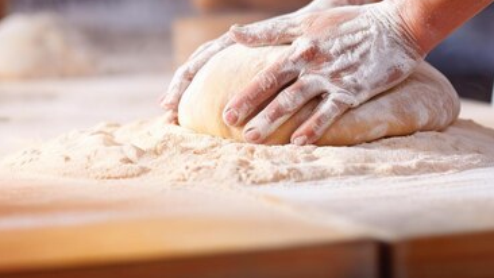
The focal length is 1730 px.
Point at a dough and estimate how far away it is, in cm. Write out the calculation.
Position in the image: (346, 131)
Edge pixels: (184, 93), (456, 112)
Size in the image = √((456 − 184)² + (112 − 93)²) = 273 px
Actual size ≈ 25.3 cm
Depth = focal length × actual size ÷ size in the image = 1730 × 25.3 ÷ 273 = 160.3 cm
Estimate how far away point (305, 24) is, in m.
1.62
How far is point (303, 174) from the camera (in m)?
1.48
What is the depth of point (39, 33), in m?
2.39
